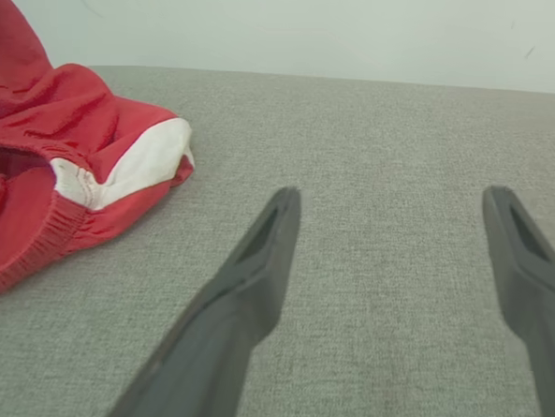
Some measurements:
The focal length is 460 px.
The distance between the camera and the spot at pixel [302, 331] comes out to 217 mm.
The actual distance between the spot at pixel [302, 331] and the spot at pixel [328, 71] is close to 502 mm.
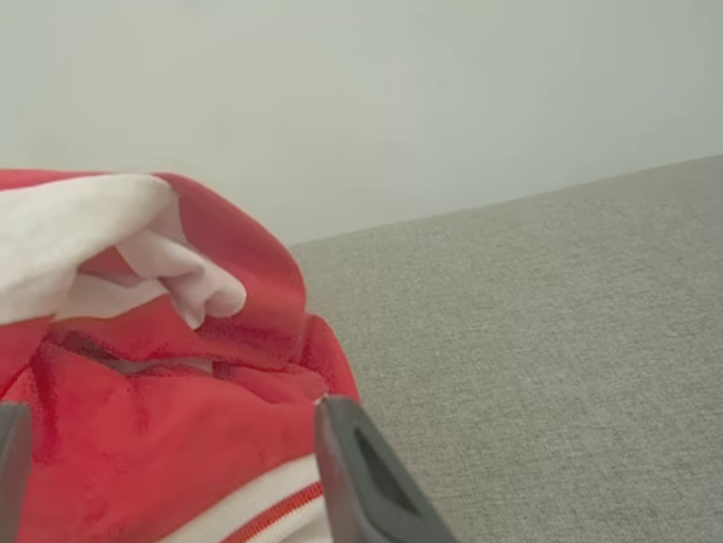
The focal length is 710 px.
The distance between the camera and the spot at pixel [595, 230] comes out to 413 mm.
The actual distance between the spot at pixel [595, 230] and the spot at pixel [124, 387] is close to 310 mm.
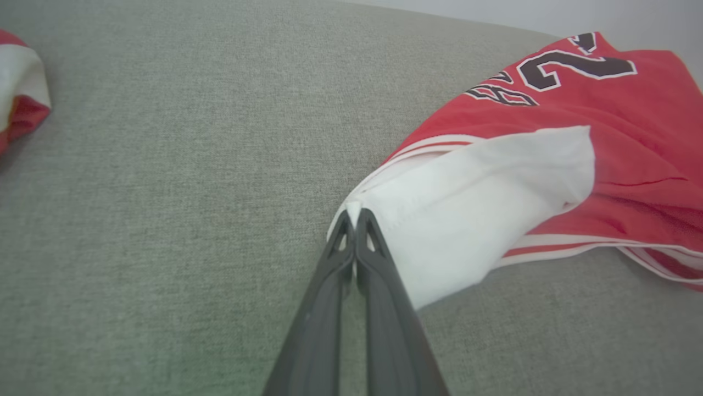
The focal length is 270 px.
The distance between the camera and the spot at pixel [179, 123] comes out to 149 mm.
The actual distance between the spot at pixel [239, 263] and the spot at pixel [202, 274] is close to 16 mm.
